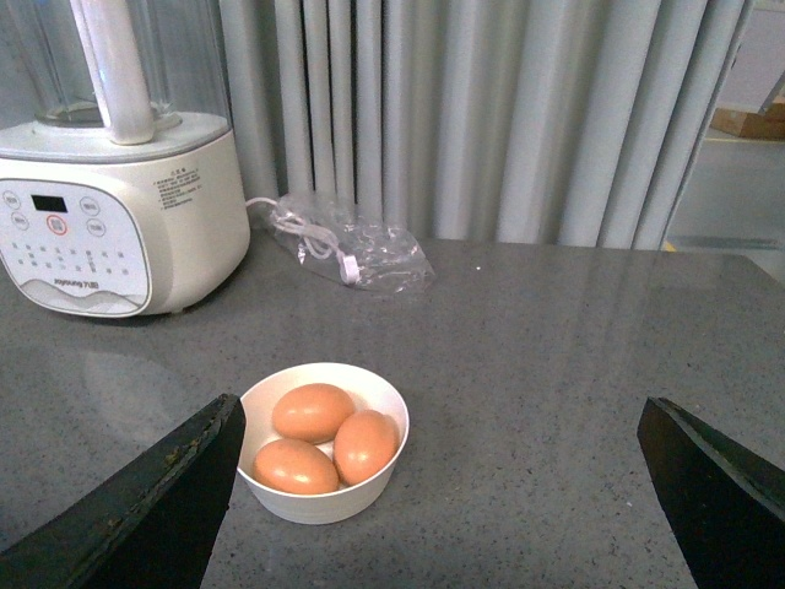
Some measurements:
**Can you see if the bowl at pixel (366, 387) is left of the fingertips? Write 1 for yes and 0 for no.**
1

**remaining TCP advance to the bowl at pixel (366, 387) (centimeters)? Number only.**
20.9

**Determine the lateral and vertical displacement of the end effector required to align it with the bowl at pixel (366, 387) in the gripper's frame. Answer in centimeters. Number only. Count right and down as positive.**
[-2.9, 17.0]

